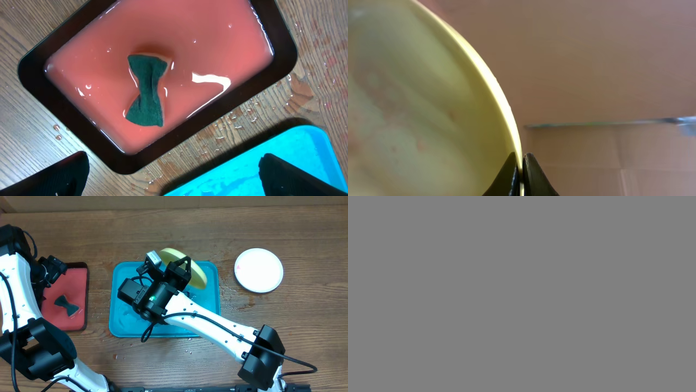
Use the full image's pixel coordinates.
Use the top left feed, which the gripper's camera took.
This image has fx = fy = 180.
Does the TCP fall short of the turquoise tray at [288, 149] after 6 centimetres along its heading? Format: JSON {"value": true}
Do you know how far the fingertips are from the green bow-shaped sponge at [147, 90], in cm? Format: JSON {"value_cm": 13.0}
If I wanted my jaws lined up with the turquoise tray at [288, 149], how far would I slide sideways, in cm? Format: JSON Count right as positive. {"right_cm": 18.5}
